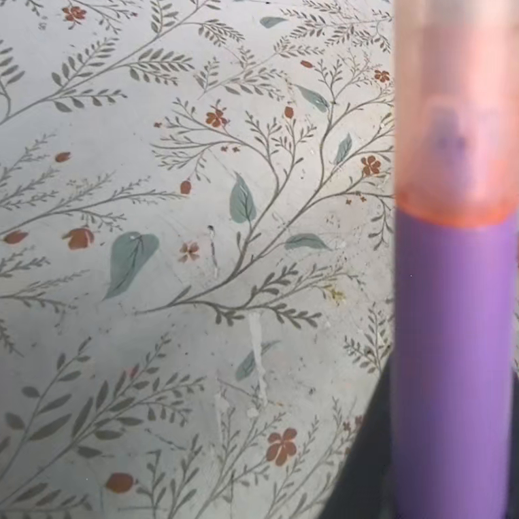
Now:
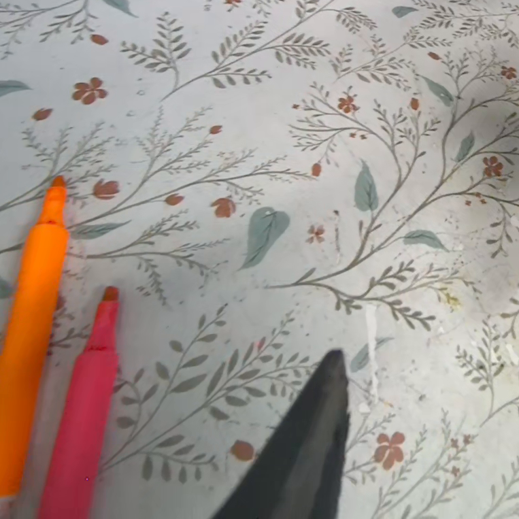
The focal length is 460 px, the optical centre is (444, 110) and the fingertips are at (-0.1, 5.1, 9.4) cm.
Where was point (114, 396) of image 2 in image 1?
out of view
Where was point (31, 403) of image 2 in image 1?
out of view
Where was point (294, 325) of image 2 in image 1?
[171, 346]
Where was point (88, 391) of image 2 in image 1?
out of view
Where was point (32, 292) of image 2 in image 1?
out of view
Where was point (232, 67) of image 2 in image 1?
[79, 89]
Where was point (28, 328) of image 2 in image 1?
out of view
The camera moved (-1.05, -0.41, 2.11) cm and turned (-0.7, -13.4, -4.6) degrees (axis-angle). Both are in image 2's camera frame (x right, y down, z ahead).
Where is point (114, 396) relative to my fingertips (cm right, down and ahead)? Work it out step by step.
In image 1: out of view, so can't triangulate
Depth: about 18.8 cm
Right of the camera: about -13.6 cm
Down from the camera: about 11.0 cm
From the fingertips = (right, down, depth) - fingertips = (-13.6, 11.0, 18.8) - (-0.1, 5.1, 9.4) = (-13.5, 5.9, 9.4) cm
Between the fingers? no
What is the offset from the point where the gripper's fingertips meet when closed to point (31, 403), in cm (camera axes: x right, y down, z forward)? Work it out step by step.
In image 1: out of view, so can't triangulate
Depth: about 17.3 cm
Right of the camera: about -15.6 cm
Down from the camera: about 10.3 cm
From the fingertips = (right, down, depth) - fingertips = (-15.6, 10.3, 17.3) - (-0.1, 5.1, 9.4) = (-15.5, 5.2, 7.9) cm
Between the fingers? no
